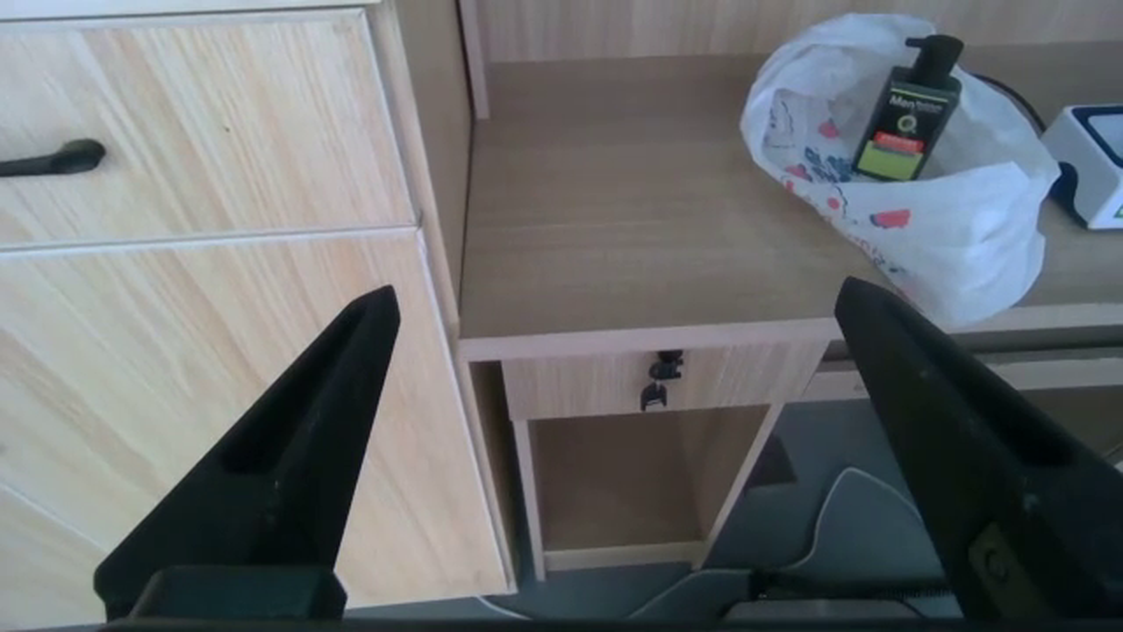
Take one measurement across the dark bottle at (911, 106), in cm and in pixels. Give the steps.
Real size ≈ 6.4 cm
Opposite edges: (881, 93), (945, 122)
Size in pixels = sqrt((945 - 881)^2 + (122 - 93)^2) = 70 px
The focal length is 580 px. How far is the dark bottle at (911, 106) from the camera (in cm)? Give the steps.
Distance from the camera = focal length * real size / size in pixels = 580 * 6.4 / 70 = 53.0 cm
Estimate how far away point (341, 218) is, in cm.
36.2
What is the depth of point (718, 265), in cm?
51.1
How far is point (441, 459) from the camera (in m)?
0.593
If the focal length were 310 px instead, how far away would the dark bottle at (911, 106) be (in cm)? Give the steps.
Distance from the camera = focal length * real size / size in pixels = 310 * 6.4 / 70 = 28.3 cm
